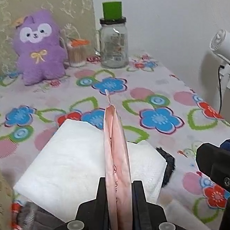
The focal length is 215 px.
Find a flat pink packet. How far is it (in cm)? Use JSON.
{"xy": [116, 165], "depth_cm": 10.1}
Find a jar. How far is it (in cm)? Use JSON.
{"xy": [114, 40], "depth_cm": 54.1}
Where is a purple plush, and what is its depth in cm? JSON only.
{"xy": [39, 47], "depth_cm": 51.2}
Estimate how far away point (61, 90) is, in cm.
50.3
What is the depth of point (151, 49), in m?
0.74
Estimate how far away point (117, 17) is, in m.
0.51
